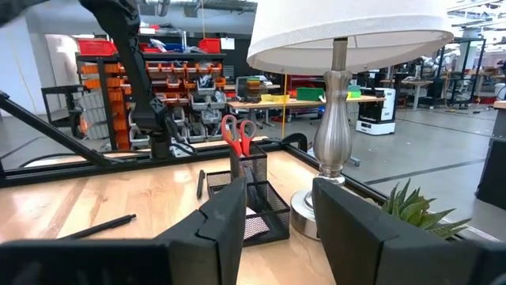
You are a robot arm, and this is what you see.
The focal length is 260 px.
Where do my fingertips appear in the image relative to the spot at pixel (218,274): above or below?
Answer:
above
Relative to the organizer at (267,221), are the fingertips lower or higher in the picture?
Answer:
higher
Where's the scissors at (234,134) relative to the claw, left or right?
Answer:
left
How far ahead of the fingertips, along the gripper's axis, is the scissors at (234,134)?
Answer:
40.4 cm
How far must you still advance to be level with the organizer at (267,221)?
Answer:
21.8 cm
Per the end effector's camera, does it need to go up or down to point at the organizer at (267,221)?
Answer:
down
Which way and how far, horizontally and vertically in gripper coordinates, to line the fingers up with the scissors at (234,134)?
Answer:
5.2 cm left; 11.3 cm down
